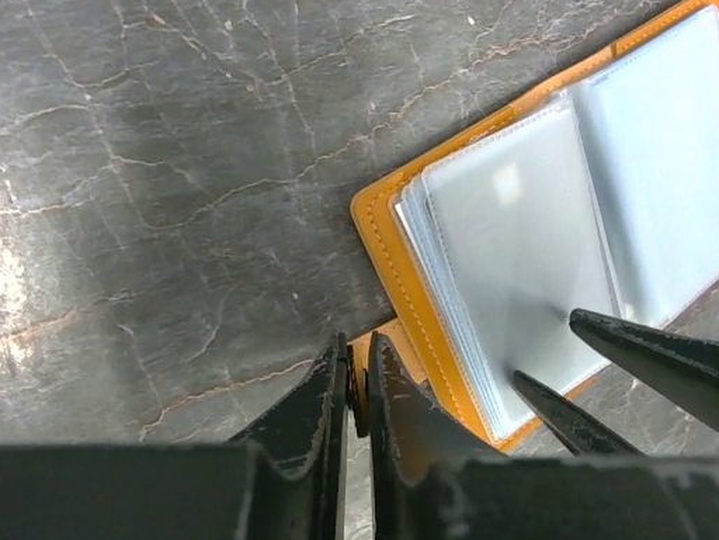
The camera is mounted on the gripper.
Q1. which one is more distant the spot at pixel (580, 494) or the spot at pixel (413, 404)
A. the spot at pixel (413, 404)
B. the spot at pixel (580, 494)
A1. A

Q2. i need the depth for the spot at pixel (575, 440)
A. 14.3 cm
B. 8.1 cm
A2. A

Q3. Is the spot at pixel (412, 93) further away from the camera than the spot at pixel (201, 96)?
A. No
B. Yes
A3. B

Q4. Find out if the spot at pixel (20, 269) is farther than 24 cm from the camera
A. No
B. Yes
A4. A

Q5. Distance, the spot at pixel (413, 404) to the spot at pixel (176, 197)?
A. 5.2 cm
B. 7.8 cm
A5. B

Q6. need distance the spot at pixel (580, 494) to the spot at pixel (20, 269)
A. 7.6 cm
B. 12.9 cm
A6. B

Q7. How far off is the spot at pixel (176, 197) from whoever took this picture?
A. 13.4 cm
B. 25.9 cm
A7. A

